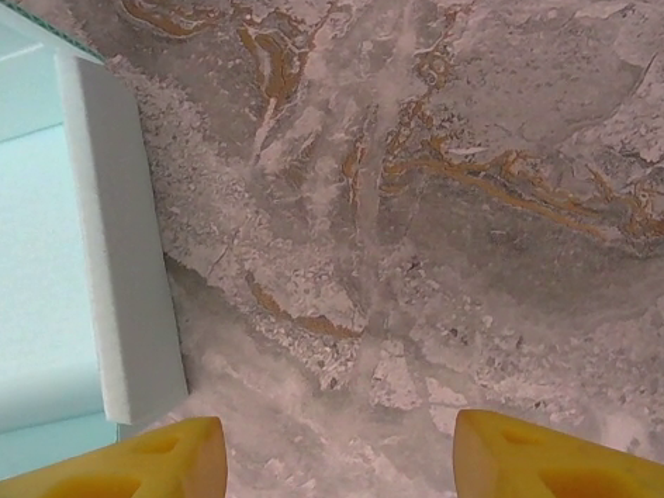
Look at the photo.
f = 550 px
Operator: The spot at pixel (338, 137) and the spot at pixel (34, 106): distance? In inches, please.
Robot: About 3.8 in, straight-line.
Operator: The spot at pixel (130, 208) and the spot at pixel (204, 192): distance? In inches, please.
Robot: About 1.1 in, straight-line.
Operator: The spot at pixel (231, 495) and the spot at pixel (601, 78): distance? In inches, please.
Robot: About 6.6 in, straight-line.
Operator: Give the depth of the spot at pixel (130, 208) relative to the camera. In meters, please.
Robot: Around 0.158 m.
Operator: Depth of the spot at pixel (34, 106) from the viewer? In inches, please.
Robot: Looks like 6.8 in.
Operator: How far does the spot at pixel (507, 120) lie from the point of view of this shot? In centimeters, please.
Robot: Looks like 16.4 cm.
